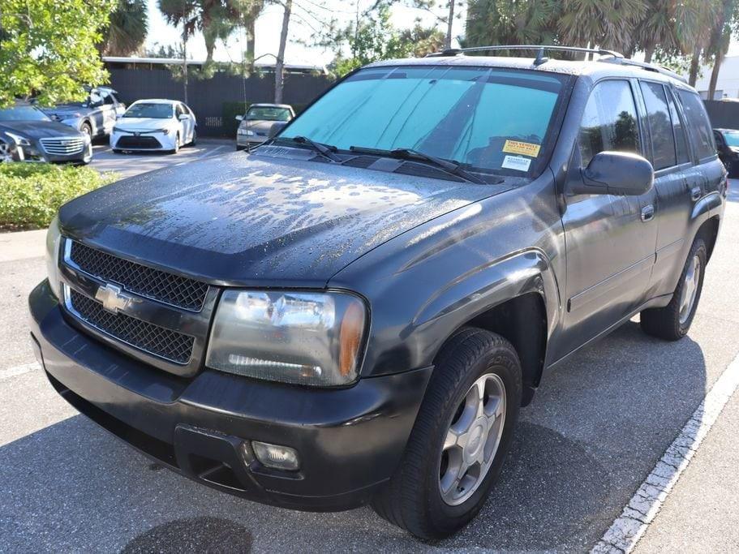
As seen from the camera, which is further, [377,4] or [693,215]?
[377,4]

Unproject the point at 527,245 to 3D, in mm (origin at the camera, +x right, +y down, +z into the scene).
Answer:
(622, -124, 2768)

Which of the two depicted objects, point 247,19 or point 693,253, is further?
point 247,19

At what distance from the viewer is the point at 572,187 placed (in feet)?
10.1

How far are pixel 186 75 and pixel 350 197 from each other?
25456 millimetres

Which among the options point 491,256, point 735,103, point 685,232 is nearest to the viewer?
point 491,256

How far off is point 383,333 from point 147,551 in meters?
1.24

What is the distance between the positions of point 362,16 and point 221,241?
22.0 meters

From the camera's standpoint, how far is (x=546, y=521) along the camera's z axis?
9.32 ft

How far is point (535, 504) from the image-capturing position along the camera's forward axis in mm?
2951

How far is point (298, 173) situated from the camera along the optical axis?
10.4 ft

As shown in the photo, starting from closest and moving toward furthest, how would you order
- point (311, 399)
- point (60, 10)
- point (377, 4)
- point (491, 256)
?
point (311, 399), point (491, 256), point (60, 10), point (377, 4)

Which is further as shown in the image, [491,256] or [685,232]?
[685,232]

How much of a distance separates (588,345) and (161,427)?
7.42 ft

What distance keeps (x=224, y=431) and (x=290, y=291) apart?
46 centimetres

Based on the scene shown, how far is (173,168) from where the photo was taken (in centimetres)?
349

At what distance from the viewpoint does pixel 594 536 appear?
2.77 metres

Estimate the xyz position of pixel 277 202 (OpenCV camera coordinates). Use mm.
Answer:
(-349, -284, 2687)

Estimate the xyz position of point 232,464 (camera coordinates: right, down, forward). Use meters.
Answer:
(-0.41, 0.56, 2.13)

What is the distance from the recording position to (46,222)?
25.8ft

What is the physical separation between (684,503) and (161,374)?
2.28 m

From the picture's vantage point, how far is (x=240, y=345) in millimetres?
2158

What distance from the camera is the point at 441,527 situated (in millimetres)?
2558
